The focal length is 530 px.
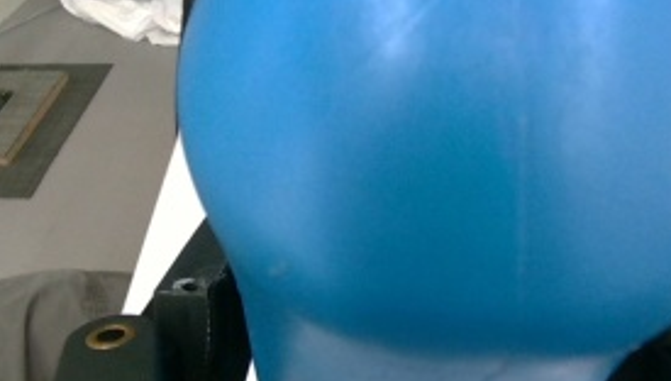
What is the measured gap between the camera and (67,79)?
65.82 inches

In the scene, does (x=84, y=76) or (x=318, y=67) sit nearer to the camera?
(x=318, y=67)

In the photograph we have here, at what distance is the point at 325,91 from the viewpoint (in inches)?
1.80

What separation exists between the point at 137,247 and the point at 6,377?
89.0 centimetres

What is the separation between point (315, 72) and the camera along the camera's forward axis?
0.046m

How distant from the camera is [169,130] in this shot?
148.3 centimetres

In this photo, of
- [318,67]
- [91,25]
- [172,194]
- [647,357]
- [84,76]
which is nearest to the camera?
[318,67]

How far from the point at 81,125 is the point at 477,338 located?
65.04 inches

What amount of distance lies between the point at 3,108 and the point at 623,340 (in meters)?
1.806

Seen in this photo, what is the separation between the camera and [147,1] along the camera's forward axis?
74.58 inches

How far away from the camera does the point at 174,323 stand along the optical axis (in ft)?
0.239

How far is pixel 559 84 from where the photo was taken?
44 mm

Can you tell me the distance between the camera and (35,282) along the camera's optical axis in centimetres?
39.6

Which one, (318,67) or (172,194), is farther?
(172,194)

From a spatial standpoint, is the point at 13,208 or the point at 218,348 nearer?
the point at 218,348

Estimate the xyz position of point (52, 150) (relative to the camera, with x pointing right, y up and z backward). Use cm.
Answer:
(-76.3, 10.8, -143.7)

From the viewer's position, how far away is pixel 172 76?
5.516 feet

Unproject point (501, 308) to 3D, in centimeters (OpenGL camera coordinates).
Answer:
(1.5, -1.1, -4.8)

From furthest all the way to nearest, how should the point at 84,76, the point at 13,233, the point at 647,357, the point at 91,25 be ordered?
the point at 91,25
the point at 84,76
the point at 13,233
the point at 647,357

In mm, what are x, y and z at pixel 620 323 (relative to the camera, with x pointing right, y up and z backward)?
(27, -13, -50)

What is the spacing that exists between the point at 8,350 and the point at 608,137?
399 mm
